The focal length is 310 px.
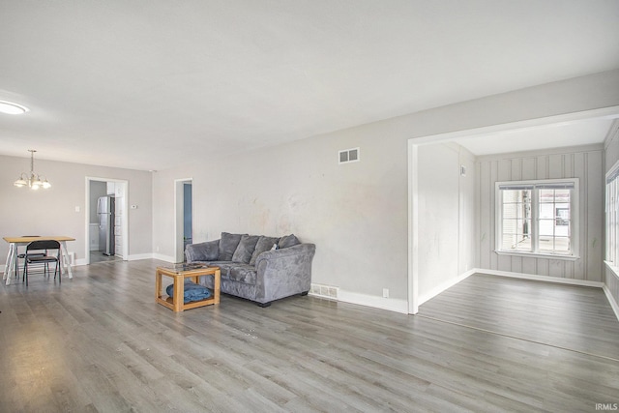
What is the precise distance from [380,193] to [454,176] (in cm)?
229

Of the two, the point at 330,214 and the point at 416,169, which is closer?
the point at 416,169

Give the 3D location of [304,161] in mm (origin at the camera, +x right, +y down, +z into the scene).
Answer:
(-88, -755, 5211)

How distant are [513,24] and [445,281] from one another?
4146 millimetres

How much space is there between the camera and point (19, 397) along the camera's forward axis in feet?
7.18

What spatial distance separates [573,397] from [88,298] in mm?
5739

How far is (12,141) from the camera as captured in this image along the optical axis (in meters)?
5.43

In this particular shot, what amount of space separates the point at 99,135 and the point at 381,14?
16.0ft

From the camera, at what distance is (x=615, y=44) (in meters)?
2.34

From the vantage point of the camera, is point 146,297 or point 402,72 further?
point 146,297

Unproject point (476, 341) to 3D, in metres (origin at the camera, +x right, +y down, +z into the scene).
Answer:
(1.67, 1.36, 3.14)

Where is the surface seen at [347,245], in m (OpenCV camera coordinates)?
(0.56, 0.57, 4.60)

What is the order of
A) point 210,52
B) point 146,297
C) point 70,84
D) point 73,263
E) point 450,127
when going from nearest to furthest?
point 210,52 → point 70,84 → point 450,127 → point 146,297 → point 73,263

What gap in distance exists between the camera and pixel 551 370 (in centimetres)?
256

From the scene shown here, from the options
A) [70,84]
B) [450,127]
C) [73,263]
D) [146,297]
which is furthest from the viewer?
[73,263]

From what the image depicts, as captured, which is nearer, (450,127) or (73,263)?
(450,127)

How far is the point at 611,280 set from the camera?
4.56 m

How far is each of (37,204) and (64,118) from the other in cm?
442

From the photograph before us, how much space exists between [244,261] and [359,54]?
3801 mm

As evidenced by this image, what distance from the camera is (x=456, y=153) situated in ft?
19.3

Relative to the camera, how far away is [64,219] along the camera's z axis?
24.7ft

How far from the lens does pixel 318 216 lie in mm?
4965

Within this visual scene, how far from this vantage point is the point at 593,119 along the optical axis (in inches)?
113
